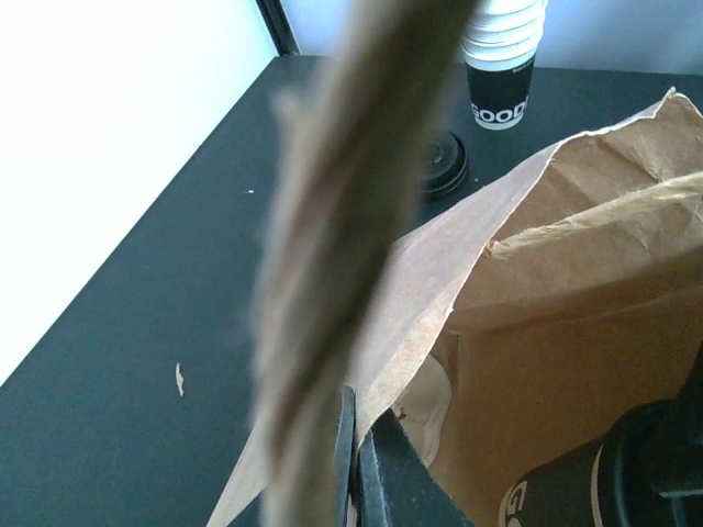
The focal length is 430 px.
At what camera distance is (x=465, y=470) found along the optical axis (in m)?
0.284

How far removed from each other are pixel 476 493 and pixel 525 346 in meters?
0.101

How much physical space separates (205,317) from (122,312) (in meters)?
0.128

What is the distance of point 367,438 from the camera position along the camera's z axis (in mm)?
69

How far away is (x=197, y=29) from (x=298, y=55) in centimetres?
18.3

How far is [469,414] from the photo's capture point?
0.295 metres

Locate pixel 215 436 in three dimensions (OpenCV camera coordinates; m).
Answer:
(-0.136, 0.169, 0.424)

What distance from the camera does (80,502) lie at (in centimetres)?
42.3

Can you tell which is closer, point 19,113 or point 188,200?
point 19,113

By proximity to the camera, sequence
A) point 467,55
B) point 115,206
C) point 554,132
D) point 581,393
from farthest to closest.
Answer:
1. point 115,206
2. point 554,132
3. point 467,55
4. point 581,393

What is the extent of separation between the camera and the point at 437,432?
29.5 centimetres

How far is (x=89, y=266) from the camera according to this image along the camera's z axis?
1.994 feet

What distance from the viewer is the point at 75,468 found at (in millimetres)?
445

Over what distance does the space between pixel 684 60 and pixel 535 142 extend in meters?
0.245

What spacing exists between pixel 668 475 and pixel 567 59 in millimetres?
643

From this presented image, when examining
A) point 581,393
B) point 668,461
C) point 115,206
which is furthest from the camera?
point 115,206

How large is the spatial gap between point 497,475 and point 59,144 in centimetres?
60.5

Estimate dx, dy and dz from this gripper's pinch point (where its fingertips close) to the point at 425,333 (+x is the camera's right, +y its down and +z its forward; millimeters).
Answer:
(16, -18, 3)

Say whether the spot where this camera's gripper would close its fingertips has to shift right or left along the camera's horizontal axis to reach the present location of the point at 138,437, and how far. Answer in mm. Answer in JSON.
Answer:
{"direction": "left", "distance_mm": 224}

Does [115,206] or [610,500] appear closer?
[610,500]

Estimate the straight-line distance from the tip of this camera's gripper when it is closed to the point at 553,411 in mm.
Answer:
220

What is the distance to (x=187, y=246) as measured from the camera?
580 millimetres

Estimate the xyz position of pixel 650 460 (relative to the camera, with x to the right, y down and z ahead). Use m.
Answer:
(0.100, 0.065, 0.143)

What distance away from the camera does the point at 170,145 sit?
2.210 ft

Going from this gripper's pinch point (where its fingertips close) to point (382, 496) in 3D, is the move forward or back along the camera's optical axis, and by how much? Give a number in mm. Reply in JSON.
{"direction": "back", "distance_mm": 42}

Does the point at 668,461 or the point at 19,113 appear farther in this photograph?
the point at 19,113

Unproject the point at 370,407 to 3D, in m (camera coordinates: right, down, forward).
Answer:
(0.003, 0.026, 0.081)
